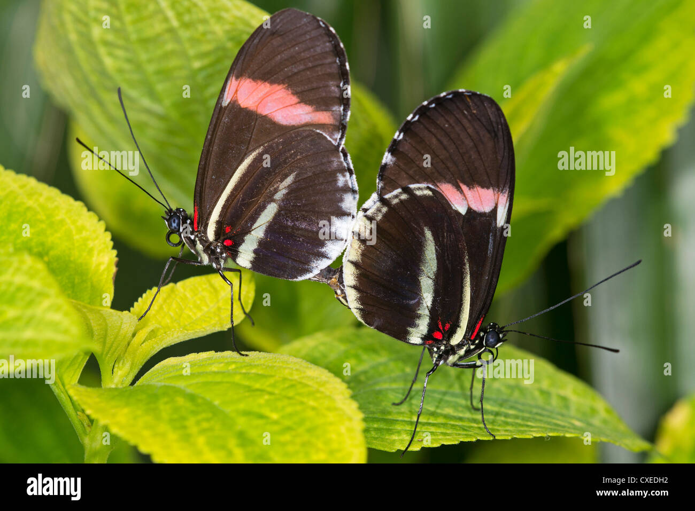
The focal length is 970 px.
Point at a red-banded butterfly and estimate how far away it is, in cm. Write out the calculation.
Pixel: (435, 235)
Edge pixels: (405, 448), (458, 90)
Apparent size = sqrt((458 - 405)^2 + (448 - 90)^2) = 362 px
Actual size ≈ 5.5 cm
Distance = focal length * actual size / apparent size = 970 * 5.5 / 362 = 14.7 cm
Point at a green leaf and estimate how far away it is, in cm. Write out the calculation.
Pixel: (449, 394)
Edge pixels: (280, 350), (647, 444)
Apparent size = sqrt((647 - 280)^2 + (444 - 350)^2) = 379 px
Actual size ≈ 5.6 cm
Distance = focal length * actual size / apparent size = 970 * 5.6 / 379 = 14.3 cm
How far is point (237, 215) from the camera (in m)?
0.146
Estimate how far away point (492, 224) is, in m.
0.144
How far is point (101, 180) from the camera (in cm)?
18.0
